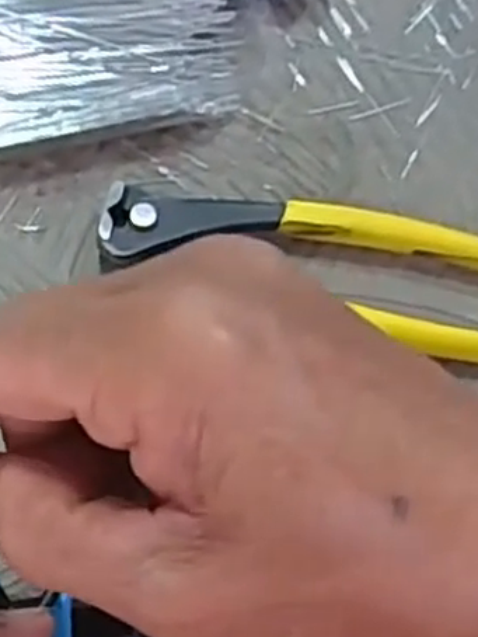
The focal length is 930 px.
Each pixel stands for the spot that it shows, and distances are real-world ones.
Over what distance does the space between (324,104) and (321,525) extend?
0.26 meters

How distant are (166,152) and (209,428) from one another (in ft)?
0.77

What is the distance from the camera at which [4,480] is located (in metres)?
0.17

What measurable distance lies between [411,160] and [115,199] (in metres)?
0.11

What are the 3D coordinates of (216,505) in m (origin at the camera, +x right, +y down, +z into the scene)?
(-0.003, 0.029, 0.144)

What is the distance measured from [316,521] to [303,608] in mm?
17

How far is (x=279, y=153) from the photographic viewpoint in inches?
14.48

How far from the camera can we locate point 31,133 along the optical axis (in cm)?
35.4

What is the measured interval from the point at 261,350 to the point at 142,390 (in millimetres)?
19

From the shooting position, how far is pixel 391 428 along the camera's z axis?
151 millimetres

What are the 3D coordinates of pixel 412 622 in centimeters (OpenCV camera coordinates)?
(2.9, 5.0, 15.2)

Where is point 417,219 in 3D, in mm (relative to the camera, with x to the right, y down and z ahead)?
(61, -32, 351)

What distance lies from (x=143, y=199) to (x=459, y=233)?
11.1 centimetres

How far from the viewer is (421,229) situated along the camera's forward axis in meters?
0.35

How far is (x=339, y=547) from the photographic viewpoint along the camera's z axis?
14.5cm

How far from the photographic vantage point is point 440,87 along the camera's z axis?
384 millimetres

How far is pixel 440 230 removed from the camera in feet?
1.15

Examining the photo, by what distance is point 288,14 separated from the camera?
38.8cm
